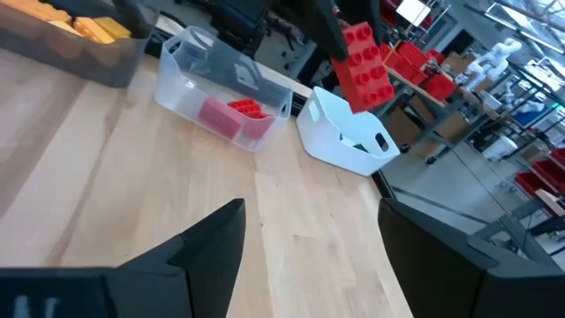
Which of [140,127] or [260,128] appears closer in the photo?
[140,127]

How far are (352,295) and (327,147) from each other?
24.6 centimetres

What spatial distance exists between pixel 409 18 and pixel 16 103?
411.5cm

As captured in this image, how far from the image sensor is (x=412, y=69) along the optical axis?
2.493 meters

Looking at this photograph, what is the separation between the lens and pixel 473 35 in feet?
14.764

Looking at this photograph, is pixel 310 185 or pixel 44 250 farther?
pixel 310 185

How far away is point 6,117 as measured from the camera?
0.261 metres

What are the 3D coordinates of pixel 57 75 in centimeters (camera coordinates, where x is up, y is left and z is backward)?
(9.9, 26.1, -32.7)

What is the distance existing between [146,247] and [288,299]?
0.486ft

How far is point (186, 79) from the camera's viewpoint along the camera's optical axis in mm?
369

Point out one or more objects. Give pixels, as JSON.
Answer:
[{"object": "clear tray", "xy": [223, 95]}]

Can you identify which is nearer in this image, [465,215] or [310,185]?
[310,185]

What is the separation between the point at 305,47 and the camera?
2.587 m

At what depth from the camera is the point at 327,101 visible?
0.577 meters

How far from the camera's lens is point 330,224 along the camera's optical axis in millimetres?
416

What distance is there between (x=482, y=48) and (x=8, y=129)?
5.678 m

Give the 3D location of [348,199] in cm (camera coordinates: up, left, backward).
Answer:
(-6.5, -10.9, -48.9)

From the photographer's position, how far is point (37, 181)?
238mm
